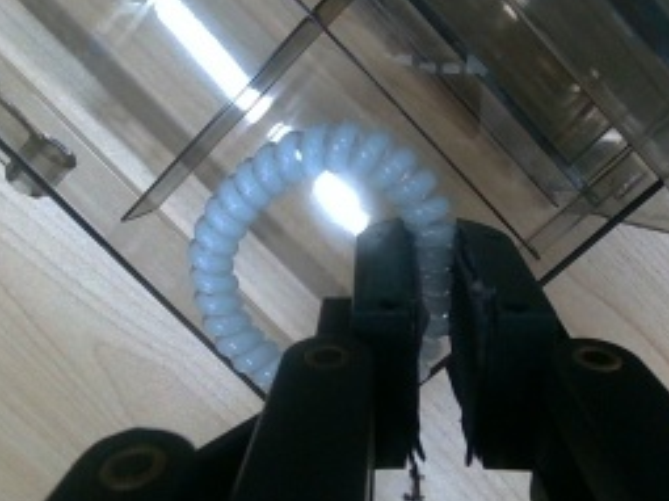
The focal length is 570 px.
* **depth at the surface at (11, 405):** 19.3 centimetres
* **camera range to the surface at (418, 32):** 16.6 centimetres
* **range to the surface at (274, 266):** 18.1 centimetres
